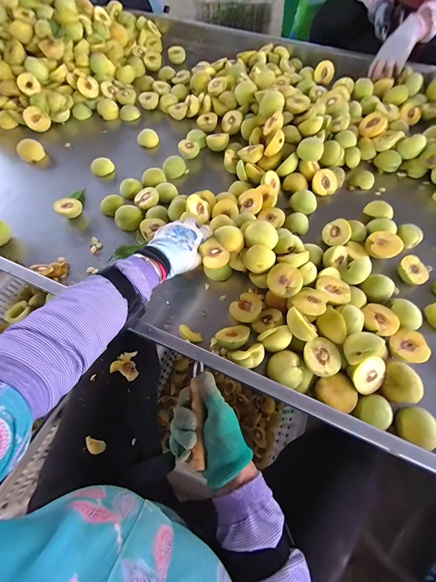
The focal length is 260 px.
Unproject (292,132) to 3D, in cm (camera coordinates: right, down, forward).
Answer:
(17.9, -38.1, 61.9)

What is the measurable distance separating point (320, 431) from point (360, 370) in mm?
133

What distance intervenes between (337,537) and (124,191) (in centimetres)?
71.4

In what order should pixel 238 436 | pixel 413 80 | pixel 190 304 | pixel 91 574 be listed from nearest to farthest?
1. pixel 91 574
2. pixel 238 436
3. pixel 190 304
4. pixel 413 80

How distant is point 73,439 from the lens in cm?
39.3

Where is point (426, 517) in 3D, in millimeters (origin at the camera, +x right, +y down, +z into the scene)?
(501, 543, 617)

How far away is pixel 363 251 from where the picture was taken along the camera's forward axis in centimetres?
52.7

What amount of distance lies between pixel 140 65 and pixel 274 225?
2.384 feet

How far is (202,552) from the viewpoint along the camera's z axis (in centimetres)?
26.3

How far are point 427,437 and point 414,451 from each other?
0.174 feet

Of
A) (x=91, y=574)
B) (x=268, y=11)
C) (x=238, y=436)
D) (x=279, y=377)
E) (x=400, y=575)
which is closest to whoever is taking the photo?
(x=91, y=574)

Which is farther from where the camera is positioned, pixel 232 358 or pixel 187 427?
pixel 232 358

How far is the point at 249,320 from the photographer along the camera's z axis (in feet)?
1.456

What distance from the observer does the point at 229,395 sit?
69.4cm

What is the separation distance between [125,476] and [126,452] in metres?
0.033

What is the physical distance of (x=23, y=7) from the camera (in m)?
0.686

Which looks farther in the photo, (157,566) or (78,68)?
(78,68)

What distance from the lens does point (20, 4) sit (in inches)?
26.87

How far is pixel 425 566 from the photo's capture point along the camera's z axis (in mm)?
591

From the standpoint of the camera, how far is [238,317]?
45.0cm

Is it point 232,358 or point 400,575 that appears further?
point 400,575

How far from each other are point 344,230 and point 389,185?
0.244 m

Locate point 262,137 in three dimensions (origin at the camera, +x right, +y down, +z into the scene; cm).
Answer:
(11.0, -37.8, 63.5)
